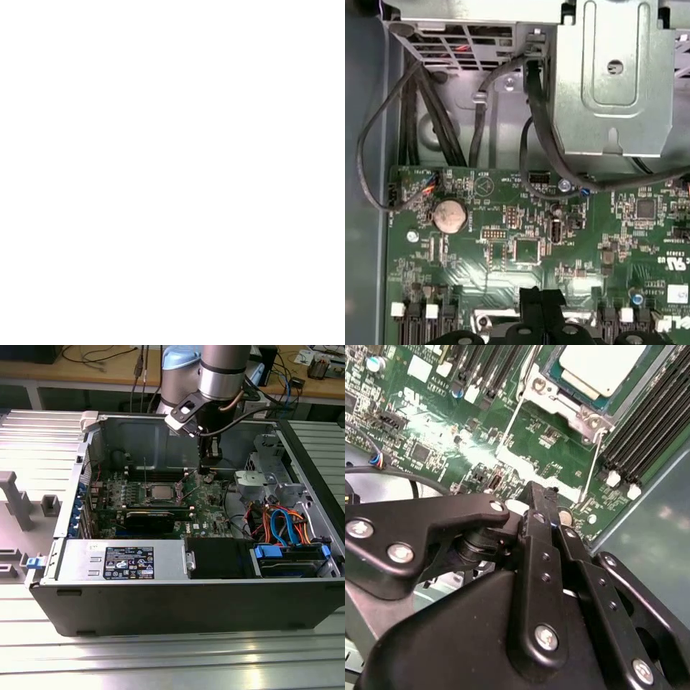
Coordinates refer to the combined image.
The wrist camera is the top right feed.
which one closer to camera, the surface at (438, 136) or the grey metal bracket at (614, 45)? That's the grey metal bracket at (614, 45).
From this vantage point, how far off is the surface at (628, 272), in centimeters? About 23.0 centimeters from the camera.
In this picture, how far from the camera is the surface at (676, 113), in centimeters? Its depth is about 24.1 centimeters.
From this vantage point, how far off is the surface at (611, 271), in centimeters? 23.0 centimeters from the camera.
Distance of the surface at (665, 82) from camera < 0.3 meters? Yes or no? yes
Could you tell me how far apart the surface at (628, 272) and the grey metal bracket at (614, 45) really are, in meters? 0.147 meters
